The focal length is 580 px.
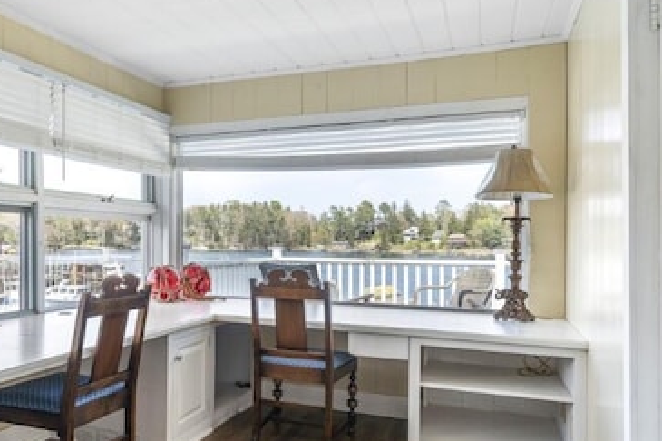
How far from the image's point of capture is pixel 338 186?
13.4 ft

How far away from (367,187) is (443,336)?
1338 millimetres

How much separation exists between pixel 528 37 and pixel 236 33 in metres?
1.67

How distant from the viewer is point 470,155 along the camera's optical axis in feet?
12.4

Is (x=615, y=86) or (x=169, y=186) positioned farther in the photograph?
(x=169, y=186)

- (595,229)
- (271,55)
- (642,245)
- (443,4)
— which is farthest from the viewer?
(271,55)

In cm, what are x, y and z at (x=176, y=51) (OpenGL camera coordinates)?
(-97, 105, -357)

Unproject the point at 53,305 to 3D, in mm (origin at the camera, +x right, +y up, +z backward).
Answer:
(-1623, -498, -3175)

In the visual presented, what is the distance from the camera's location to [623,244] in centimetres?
201

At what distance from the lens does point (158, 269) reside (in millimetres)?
3751

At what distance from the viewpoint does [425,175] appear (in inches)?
155

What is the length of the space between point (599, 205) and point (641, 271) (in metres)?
0.67

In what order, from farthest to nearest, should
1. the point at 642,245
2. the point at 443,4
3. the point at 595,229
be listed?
1. the point at 443,4
2. the point at 595,229
3. the point at 642,245

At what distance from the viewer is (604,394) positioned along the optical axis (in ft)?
7.79

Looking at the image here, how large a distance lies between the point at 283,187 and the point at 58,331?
2.02 meters

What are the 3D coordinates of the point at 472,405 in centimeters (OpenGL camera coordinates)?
(85, -115, -376)

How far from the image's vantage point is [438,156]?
3.85 meters

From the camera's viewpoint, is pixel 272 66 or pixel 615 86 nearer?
pixel 615 86

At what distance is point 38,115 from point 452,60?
2.48 meters

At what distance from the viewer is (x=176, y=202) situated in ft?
13.9

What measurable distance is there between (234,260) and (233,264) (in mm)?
31

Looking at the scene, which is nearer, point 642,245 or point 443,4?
point 642,245

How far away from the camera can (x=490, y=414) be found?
3633 millimetres
